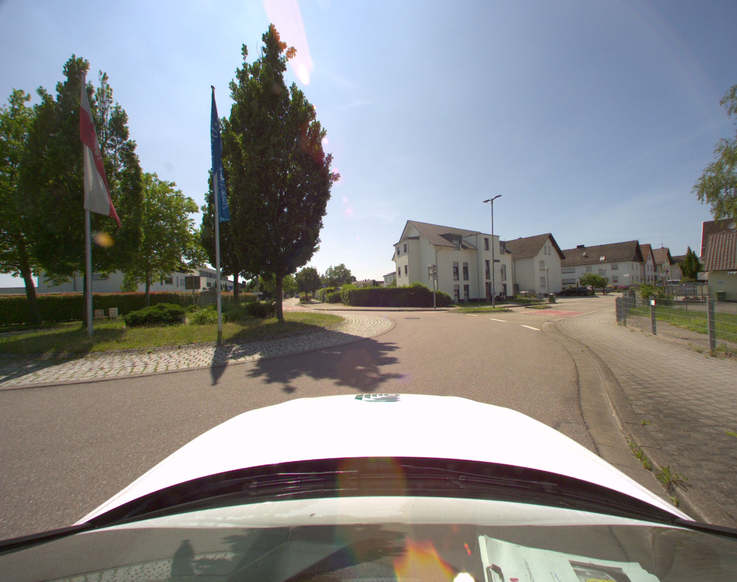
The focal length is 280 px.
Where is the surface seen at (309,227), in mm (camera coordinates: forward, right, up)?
(10787, -2509, 2404)

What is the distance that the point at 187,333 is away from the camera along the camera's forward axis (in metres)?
8.54

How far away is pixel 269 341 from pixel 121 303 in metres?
31.5

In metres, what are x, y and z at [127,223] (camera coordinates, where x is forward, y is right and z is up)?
(10.58, -9.46, 2.49)

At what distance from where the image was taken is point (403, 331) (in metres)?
9.82

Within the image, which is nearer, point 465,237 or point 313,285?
point 465,237

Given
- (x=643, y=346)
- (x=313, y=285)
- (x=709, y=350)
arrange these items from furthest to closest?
(x=313, y=285) > (x=643, y=346) > (x=709, y=350)

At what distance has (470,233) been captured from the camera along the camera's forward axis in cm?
4228

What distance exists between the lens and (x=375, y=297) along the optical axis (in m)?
28.9

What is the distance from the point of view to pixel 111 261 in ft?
34.7

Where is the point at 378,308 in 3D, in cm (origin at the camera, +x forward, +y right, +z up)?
(2563, 43, -179)

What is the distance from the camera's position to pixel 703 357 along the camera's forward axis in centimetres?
548

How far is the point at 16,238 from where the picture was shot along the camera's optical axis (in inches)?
663

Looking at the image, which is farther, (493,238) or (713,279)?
(493,238)

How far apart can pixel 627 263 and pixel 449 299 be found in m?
59.4

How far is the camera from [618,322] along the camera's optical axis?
37.3 ft

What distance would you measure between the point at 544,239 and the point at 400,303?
34206mm

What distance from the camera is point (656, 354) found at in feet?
19.0

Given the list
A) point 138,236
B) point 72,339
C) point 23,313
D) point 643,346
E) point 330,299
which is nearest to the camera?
point 643,346

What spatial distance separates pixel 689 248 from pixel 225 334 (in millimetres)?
62677

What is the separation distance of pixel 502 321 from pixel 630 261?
69.6 metres

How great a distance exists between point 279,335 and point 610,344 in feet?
29.6

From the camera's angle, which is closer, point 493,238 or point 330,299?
point 493,238
